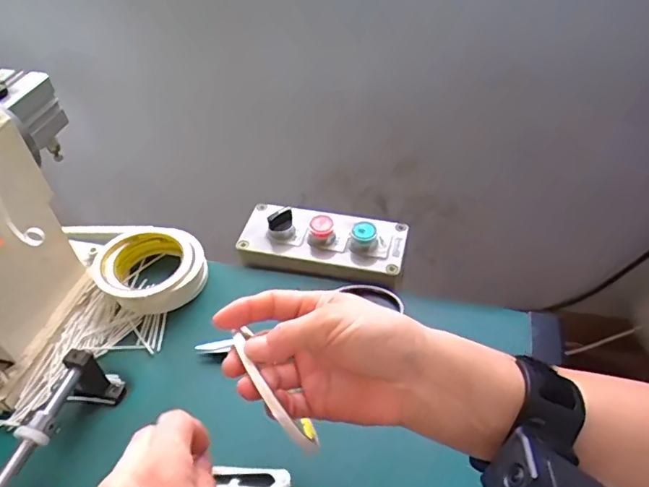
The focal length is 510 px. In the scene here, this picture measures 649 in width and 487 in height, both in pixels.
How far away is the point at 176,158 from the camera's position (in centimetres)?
133.7

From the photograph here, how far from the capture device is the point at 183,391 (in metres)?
0.451

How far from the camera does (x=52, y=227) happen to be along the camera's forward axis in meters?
0.468

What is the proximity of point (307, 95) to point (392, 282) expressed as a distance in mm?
706

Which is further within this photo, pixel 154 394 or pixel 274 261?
pixel 274 261

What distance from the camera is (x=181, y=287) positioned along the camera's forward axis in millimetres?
492

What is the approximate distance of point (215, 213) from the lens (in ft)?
4.689

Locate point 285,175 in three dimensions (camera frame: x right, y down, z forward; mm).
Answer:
(-98, -174, 1286)

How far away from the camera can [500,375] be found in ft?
0.920

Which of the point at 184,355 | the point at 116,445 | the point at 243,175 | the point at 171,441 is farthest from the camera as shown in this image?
the point at 243,175

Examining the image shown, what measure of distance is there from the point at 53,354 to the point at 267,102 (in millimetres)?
817

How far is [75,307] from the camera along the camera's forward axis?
0.491m

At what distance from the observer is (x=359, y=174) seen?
1.161 metres

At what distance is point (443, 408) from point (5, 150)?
378 mm

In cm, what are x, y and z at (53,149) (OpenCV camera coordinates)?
(-27.7, -9.6, 51.7)

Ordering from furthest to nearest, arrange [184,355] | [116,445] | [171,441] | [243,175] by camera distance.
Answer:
[243,175] → [184,355] → [116,445] → [171,441]

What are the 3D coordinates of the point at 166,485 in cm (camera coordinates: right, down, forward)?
(-7.1, 10.9, 22.7)

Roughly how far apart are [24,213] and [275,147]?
0.863 metres

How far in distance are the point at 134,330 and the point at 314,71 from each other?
0.718 m

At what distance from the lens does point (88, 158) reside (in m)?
1.306

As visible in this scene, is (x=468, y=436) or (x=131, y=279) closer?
(x=468, y=436)

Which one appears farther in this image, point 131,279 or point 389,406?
point 131,279

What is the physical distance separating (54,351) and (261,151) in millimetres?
874
